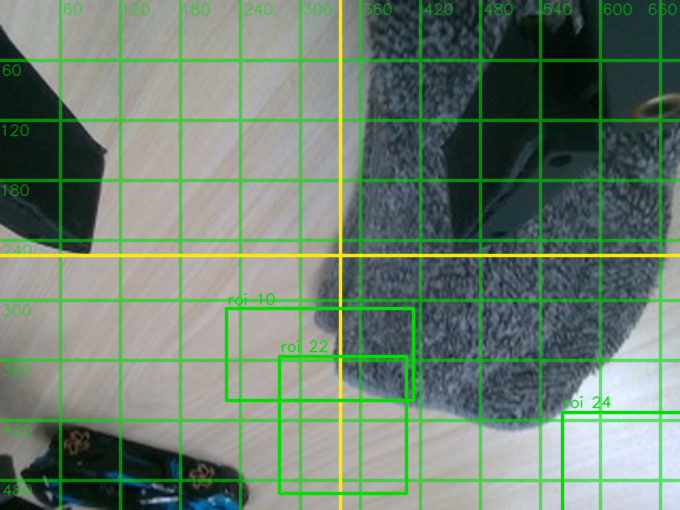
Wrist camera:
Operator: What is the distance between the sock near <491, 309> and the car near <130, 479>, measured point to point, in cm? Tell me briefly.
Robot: I'd say 27.5 centimeters.
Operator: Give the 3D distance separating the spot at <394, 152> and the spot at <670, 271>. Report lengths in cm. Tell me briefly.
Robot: Somewhere around 12.0 centimeters.
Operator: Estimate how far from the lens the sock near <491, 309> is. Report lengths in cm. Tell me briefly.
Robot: Roughly 14.1 centimeters.
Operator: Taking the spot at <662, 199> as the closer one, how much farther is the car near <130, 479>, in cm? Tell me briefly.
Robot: The car near <130, 479> sits 17.0 centimeters further back.
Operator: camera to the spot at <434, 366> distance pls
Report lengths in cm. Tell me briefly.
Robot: Maybe 16.1 centimeters.
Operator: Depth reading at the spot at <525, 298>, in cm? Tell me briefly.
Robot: It's roughly 13.6 centimeters from the lens.
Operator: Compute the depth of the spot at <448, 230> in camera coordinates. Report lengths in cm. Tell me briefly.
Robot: It's 13.6 centimeters away.
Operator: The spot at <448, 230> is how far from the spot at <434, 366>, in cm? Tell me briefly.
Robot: That's roughly 5.2 centimeters.
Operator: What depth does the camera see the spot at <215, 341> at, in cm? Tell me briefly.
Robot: 23.6 centimeters or so.
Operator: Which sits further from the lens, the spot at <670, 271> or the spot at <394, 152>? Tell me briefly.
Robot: The spot at <670, 271> is further.
